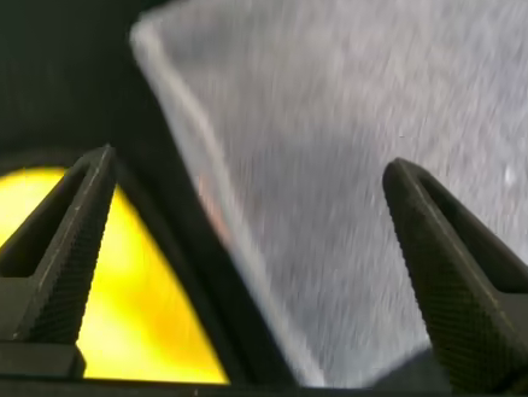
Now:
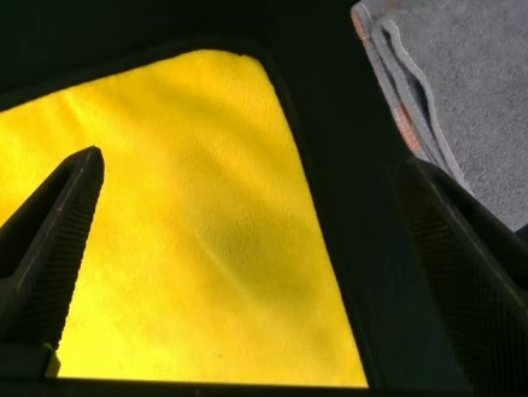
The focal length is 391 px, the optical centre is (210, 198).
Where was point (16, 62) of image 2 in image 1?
out of view
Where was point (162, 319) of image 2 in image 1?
out of view
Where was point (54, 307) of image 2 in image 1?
on the gripper
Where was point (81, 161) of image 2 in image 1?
on the gripper
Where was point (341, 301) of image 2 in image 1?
out of view
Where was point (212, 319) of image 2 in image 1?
out of view
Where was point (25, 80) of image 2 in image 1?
out of view
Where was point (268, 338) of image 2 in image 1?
out of view
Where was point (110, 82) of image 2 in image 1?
out of view
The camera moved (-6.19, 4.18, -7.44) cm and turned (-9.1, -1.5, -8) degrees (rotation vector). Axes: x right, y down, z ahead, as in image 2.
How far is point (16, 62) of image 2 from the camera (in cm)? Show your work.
Match in image 1: out of view, so can't triangulate
Depth by eye ≈ 21.7 cm
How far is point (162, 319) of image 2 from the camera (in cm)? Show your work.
Match in image 1: out of view, so can't triangulate
Depth by eye ≈ 23.9 cm
